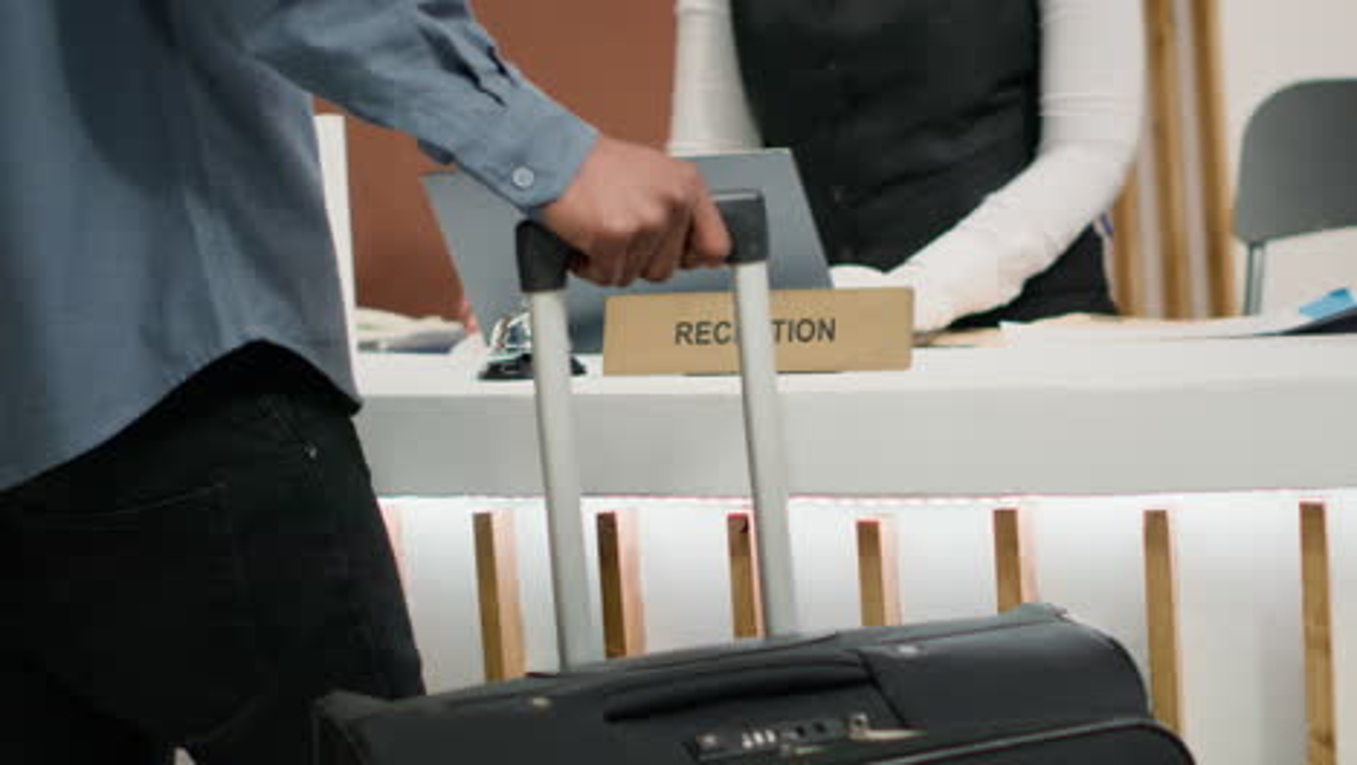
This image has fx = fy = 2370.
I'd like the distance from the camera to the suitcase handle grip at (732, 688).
In camera coordinates, the suitcase handle grip at (732, 688) has a depth of 1.71 m.
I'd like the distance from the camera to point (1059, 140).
In camera coordinates, point (1059, 140) has a depth of 3.47 m.
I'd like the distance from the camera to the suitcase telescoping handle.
In camera coordinates, the suitcase telescoping handle has a depth of 1.89 m.
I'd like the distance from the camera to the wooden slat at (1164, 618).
In camera coordinates, the wooden slat at (1164, 618) has a depth of 2.37 m.
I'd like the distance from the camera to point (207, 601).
In camera coordinates, point (207, 601) has a depth of 1.86 m.
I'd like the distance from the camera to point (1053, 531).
In camera coordinates, point (1053, 531) has a depth of 2.41 m.
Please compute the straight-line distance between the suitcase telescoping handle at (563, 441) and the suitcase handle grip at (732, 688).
Between the suitcase telescoping handle at (563, 441) and the suitcase handle grip at (732, 688), the distance is 0.28 m.
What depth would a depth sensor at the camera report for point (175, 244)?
From the lens, point (175, 244) is about 1.87 m away.
